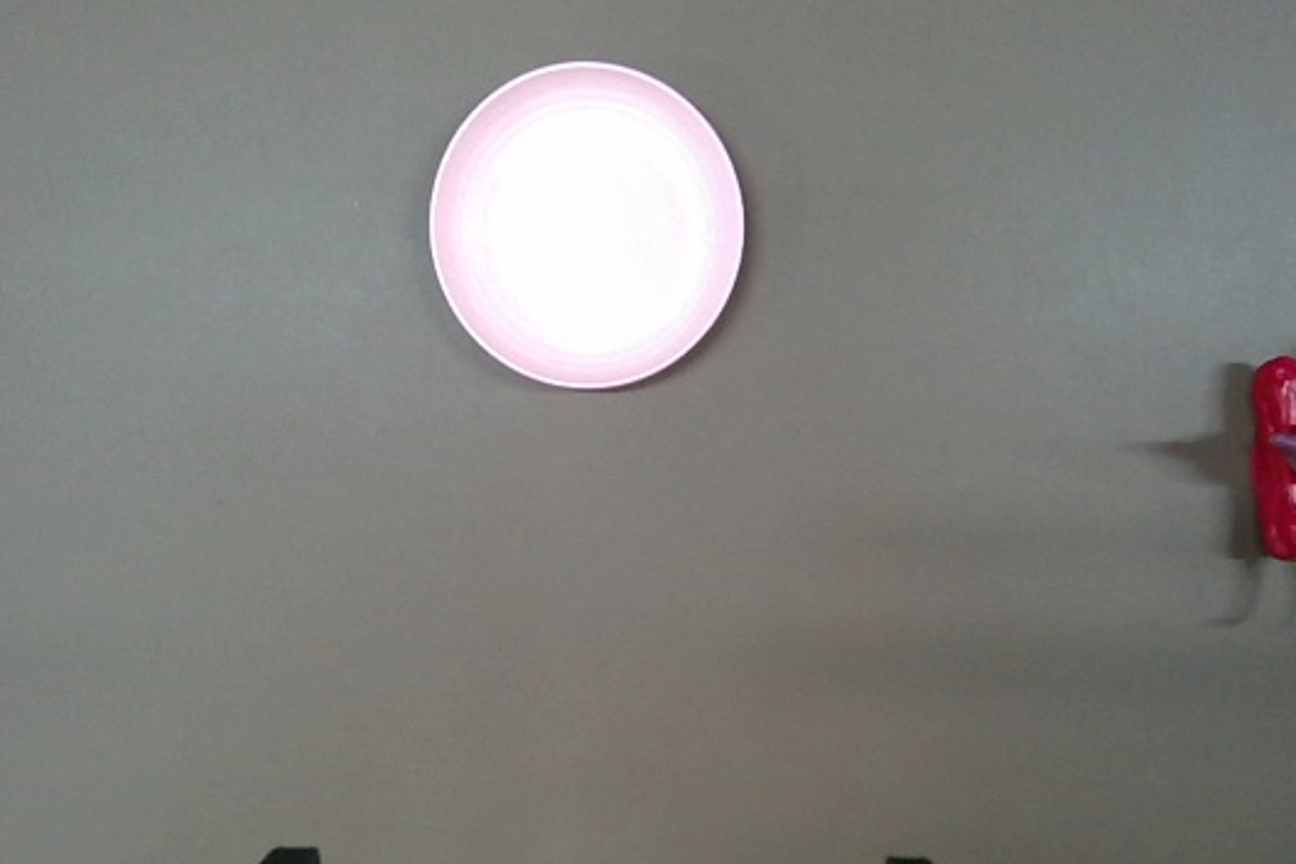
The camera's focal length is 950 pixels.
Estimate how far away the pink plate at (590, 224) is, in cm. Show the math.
Physical size ≈ 19.9 cm
Edges: (586, 62), (586, 389)
Size in pixels = 389 - 62 = 327 px
Depth = focal length * physical size / size in pixels = 950 * 19.9 / 327 = 57.8 cm
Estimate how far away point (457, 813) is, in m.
0.701
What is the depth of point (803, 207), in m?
0.618
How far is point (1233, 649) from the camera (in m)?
0.670
